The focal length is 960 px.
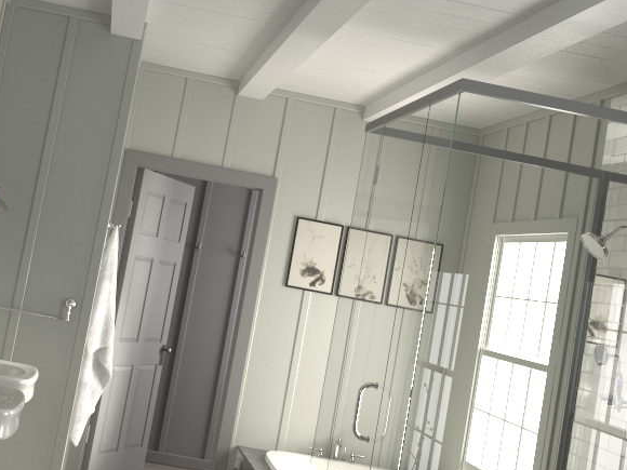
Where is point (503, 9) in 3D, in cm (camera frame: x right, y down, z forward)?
(76, -92, 397)

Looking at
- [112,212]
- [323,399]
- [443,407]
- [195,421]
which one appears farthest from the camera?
[195,421]

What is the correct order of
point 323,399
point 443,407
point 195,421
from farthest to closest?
1. point 195,421
2. point 323,399
3. point 443,407

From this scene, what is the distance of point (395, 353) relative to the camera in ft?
12.0

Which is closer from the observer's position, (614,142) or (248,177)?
(614,142)

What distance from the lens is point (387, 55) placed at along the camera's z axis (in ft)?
16.4

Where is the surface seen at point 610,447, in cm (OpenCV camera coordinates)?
(103, 74, 357)

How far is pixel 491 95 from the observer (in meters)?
3.49

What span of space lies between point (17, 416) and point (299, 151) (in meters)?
3.19

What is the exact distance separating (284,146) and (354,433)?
286 centimetres

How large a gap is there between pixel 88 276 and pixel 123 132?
0.79 meters

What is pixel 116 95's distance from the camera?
503 centimetres

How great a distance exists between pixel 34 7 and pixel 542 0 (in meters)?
2.64

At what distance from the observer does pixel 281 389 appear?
624cm

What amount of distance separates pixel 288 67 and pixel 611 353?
2.38 metres

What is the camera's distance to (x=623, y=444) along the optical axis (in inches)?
141

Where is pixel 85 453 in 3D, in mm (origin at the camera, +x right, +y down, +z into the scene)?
(-1445, 1391, 6014)

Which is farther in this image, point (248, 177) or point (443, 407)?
point (248, 177)

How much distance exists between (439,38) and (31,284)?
241cm

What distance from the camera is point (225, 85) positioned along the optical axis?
6.19m

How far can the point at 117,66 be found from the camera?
5.04 metres

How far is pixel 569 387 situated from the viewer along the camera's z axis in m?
3.55

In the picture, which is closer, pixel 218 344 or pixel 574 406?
pixel 574 406
